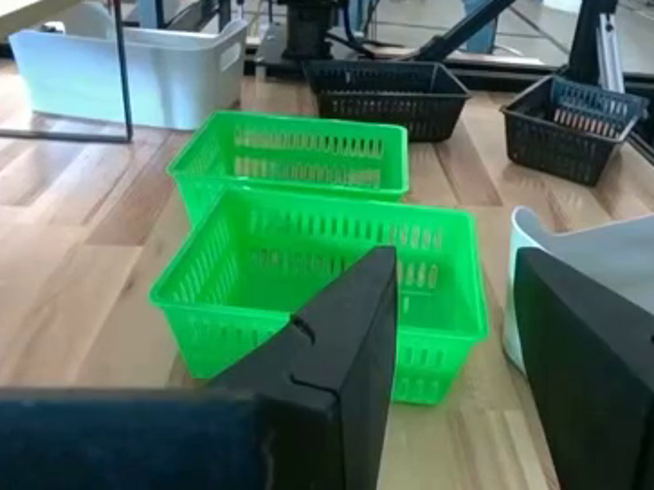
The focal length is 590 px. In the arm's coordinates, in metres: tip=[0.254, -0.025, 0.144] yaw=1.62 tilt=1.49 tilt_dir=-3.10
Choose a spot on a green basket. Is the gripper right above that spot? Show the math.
Green basket: pixel (274, 242)
Spot straight below the gripper: below the picture
Offset right in the picture ≈ -0.085 m
Offset up in the picture ≈ 0.222 m
Picture right, in the arm's axes = (cos(yaw), sin(yaw)) = (cos(1.62), sin(1.62)) = (-0.049, 0.999)
Picture up, in the arm's axes = (-sin(yaw), cos(yaw)) = (-0.999, -0.049)
Move = offset right × picture right + offset up × picture up = -0.085 × (-0.049, 0.999) + 0.222 × (-0.999, -0.049) = (-0.218, -0.096) m
New position = tip + move = (0.254, -0.025) + (-0.218, -0.096) = (0.036, -0.121) m
Distance to move = √((-0.218)² + (-0.096)²) = 0.238 m
Lined up (within 0.02 m)? 0.238 ≥ 0.02, so no
